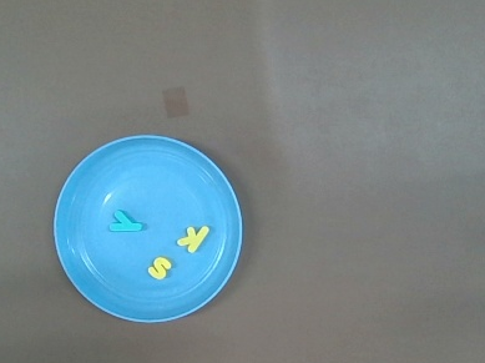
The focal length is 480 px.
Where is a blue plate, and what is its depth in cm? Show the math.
Position in the image: (147, 212)
Edge pixels: (55, 228), (241, 228)
Apparent size = 241 - 55 = 186 px
Real size ≈ 19.7 cm
Depth = focal length × real size / apparent size = 480 × 19.7 / 186 = 50.8 cm
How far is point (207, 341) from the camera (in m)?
0.549
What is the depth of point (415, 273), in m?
0.542
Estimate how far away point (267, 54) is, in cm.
51.0
